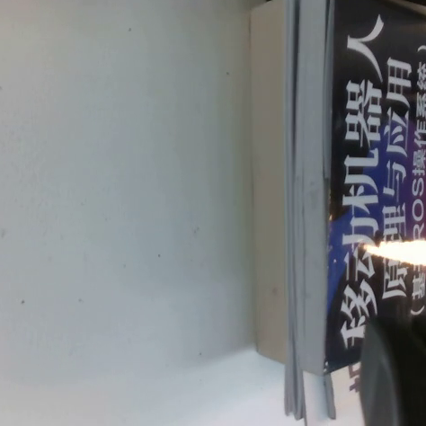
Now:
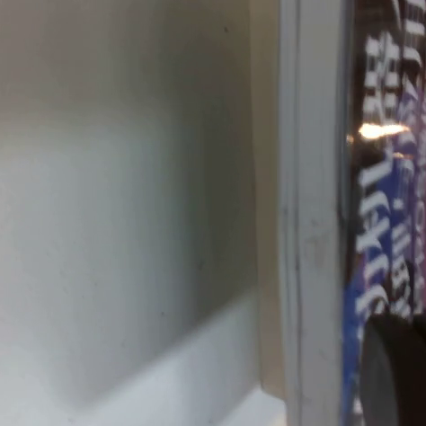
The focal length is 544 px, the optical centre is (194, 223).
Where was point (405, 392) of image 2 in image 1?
on the gripper
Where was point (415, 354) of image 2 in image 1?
on the gripper
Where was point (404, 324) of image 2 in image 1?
on the gripper
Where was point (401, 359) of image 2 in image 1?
on the gripper
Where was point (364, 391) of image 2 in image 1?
on the gripper
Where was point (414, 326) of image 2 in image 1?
on the gripper
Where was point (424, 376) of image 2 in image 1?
on the gripper
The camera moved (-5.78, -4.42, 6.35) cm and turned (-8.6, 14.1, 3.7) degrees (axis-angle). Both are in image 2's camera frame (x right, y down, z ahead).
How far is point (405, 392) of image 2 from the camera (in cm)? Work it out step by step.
Match in image 1: it moves with the camera, so can't triangulate
Estimated depth ~ 8.2 cm
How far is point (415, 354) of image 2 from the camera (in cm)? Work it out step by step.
Match in image 1: it moves with the camera, so can't triangulate
Estimated depth ~ 9.3 cm
